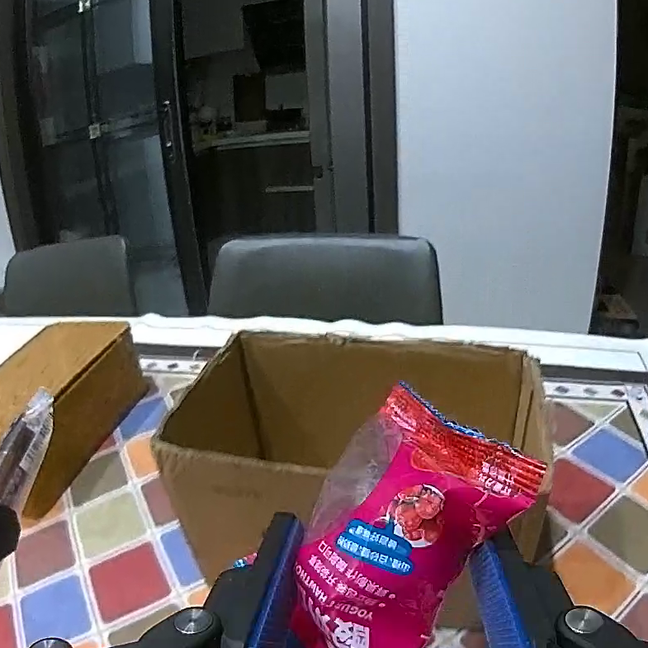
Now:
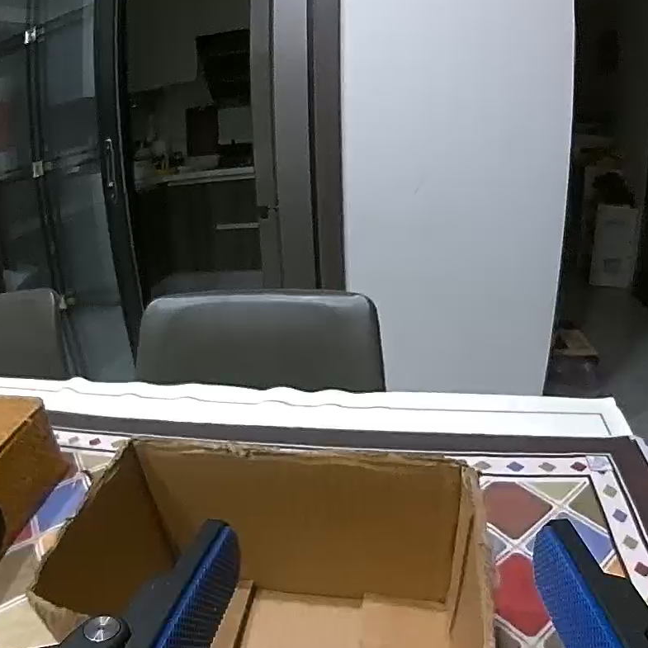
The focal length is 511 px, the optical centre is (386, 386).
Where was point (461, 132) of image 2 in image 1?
[509, 99]
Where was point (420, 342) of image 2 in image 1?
[469, 298]
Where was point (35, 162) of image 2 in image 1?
[91, 124]
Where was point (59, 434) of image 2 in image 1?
[140, 359]
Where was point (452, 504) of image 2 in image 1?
[515, 388]
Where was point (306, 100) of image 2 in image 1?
[361, 66]
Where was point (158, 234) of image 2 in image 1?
[206, 196]
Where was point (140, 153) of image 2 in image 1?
[191, 118]
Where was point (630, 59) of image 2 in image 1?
out of view
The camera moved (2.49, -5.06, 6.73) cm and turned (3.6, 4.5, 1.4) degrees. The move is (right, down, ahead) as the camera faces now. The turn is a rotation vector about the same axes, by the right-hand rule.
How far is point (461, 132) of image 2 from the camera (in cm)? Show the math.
In image 1: (509, 99)
Lens distortion: too large to triangulate
Depth by eye ≈ 116.0 cm
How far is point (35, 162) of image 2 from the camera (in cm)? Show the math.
In image 1: (91, 124)
Lens distortion: too large to triangulate
Depth by eye ≈ 132.5 cm
